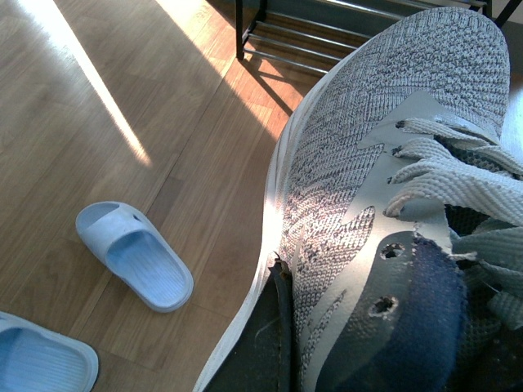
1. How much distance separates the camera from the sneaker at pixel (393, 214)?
~7.5 cm
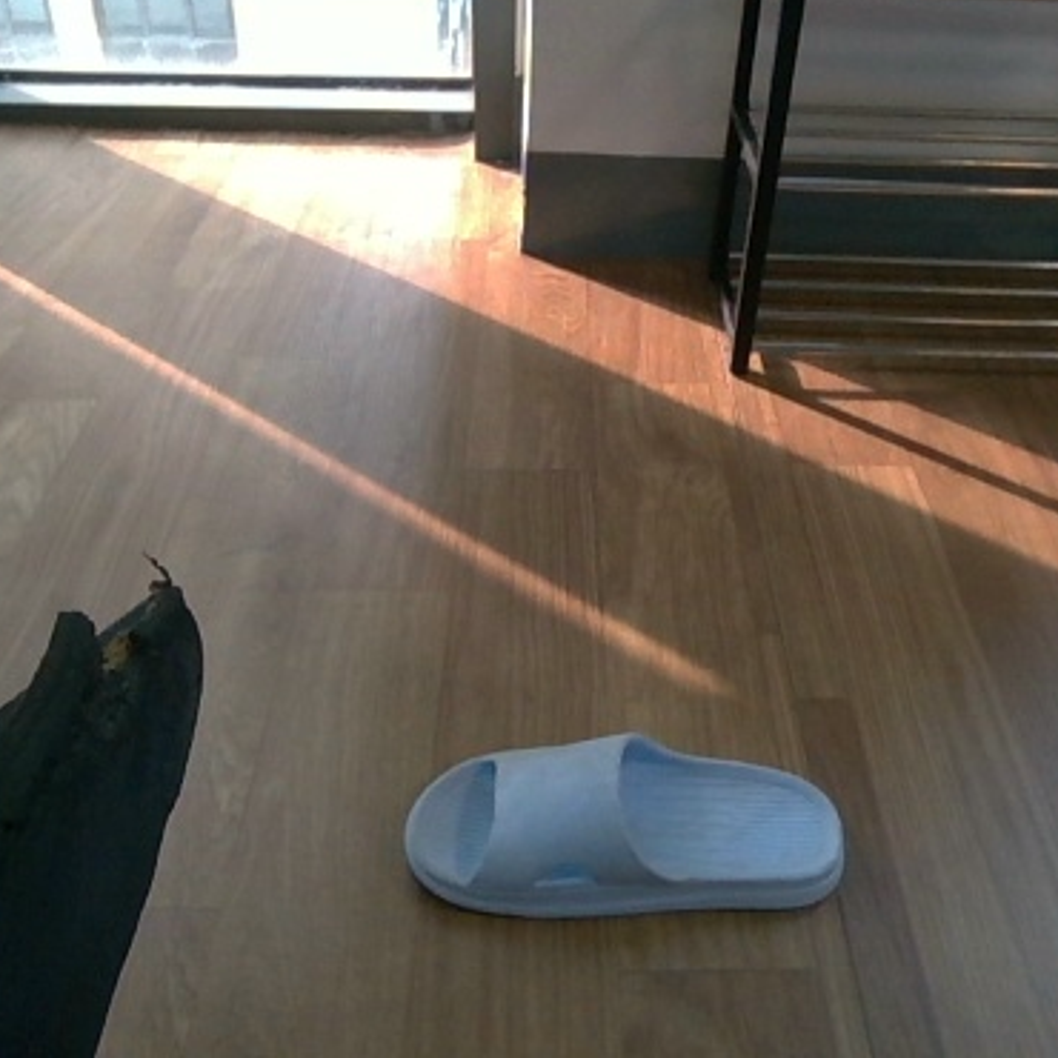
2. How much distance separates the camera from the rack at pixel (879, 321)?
~114.3 cm
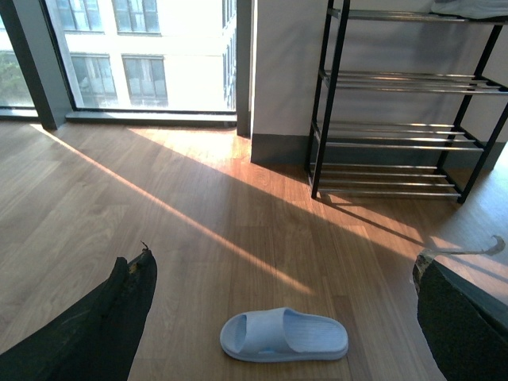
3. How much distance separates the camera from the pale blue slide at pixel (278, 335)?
~57.4 cm
